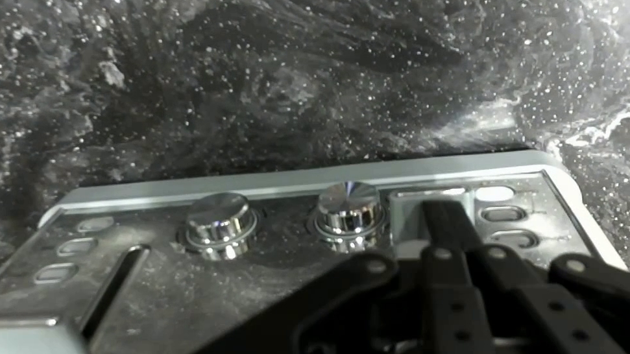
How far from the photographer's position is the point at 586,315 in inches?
3.55

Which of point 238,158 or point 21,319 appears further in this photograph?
point 238,158

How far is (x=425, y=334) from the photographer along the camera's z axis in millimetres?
88

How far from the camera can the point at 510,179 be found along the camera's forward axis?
21.8cm

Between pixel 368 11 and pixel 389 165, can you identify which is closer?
pixel 368 11

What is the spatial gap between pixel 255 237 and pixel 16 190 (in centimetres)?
15.7

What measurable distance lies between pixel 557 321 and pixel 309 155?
17.3 centimetres

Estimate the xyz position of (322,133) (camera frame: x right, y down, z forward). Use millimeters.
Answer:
(4, -22, 243)

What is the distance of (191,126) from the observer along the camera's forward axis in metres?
0.247

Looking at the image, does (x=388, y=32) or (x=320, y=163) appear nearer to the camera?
(x=388, y=32)

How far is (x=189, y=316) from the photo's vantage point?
6.78 inches

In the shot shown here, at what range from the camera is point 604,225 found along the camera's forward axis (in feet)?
0.842

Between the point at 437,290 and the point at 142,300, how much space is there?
120mm

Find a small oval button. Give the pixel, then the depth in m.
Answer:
(494, 192), 0.210 m

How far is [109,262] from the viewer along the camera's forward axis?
0.199 metres

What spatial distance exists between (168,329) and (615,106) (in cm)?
22.4

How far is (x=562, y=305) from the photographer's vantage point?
0.307 ft

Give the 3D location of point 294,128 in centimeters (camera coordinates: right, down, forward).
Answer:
(-1.0, -2.4, 24.3)
